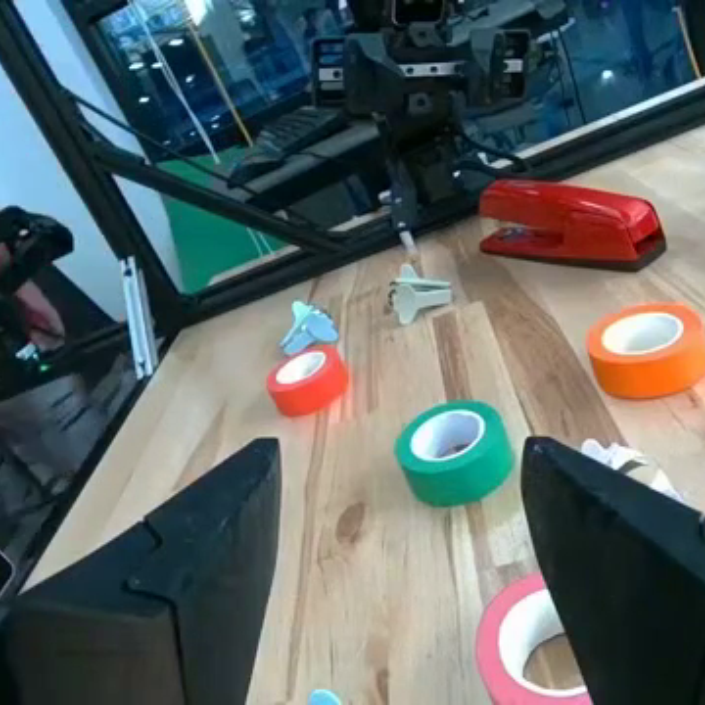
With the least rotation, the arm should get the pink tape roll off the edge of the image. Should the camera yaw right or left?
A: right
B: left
B
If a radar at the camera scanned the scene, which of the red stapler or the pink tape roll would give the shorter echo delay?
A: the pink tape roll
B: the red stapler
A
